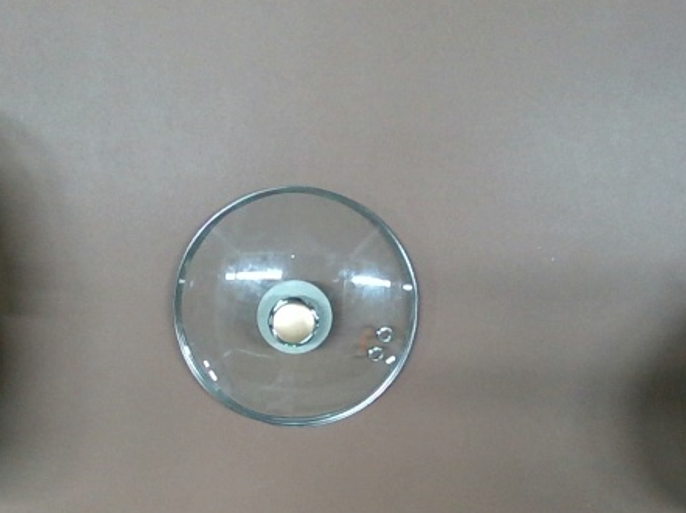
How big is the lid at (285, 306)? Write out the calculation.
Real span ≈ 24.1 cm
Endpoints: (175, 306), (417, 306)
Span in pixels = 417 - 175 = 242 px
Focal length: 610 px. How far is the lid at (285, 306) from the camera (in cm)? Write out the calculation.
Depth = focal length × real span / span in pixels = 610 × 24.1 / 242 = 60.7 cm
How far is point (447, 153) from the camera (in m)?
0.563
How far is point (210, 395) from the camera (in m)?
0.624
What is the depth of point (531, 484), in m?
0.632
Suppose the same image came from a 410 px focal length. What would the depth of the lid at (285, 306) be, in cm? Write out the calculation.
Depth = focal length × real span / span in pixels = 410 × 24.1 / 242 = 40.8 cm
